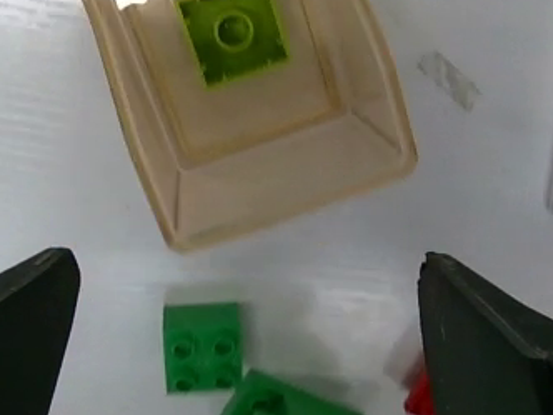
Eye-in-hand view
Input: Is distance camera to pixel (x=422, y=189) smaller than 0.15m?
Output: No.
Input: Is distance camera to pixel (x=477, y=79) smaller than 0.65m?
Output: Yes.
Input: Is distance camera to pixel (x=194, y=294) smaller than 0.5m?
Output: Yes.
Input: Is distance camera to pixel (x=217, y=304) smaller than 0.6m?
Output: Yes.
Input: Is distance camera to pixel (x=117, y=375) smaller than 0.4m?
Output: Yes.
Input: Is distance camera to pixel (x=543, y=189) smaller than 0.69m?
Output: Yes.
